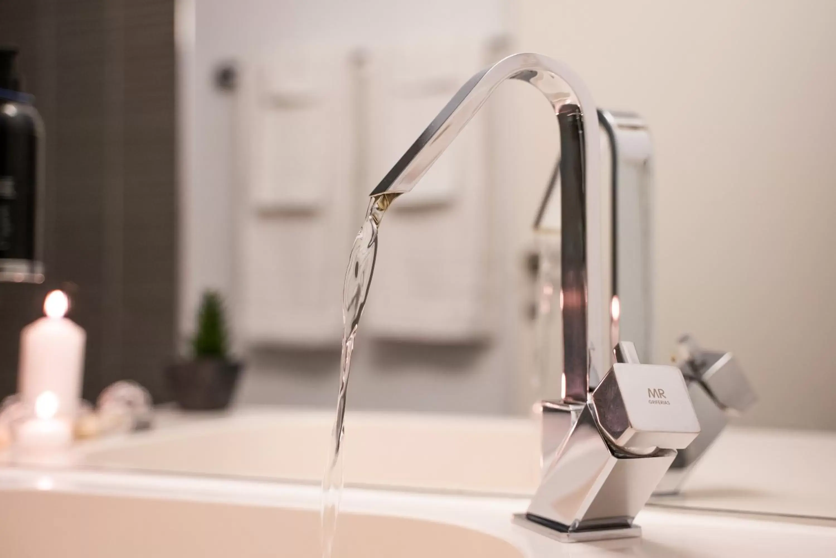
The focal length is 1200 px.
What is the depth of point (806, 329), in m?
0.742
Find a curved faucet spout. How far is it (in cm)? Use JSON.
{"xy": [573, 202], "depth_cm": 63.0}
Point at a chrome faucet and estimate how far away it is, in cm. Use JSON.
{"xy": [631, 391], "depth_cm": 56.6}
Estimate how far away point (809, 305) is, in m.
0.743
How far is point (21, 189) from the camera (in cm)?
91.0
